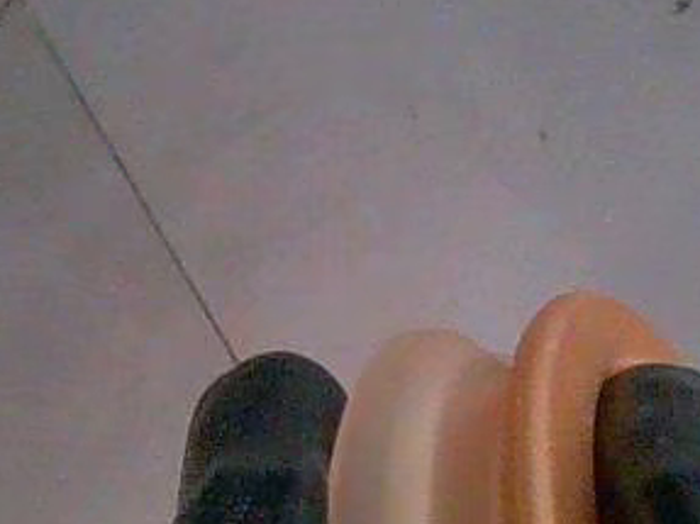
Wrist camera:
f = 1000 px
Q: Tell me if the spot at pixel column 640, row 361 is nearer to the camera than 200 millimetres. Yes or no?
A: yes
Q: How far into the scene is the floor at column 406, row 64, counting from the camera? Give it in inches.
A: 26.5 inches
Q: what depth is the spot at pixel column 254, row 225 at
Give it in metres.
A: 0.674 metres
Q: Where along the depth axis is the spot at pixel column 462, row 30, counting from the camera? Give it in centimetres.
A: 67.1 centimetres
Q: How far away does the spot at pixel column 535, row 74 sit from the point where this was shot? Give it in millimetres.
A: 656 millimetres
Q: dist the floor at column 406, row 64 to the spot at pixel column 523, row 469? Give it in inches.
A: 24.0 inches
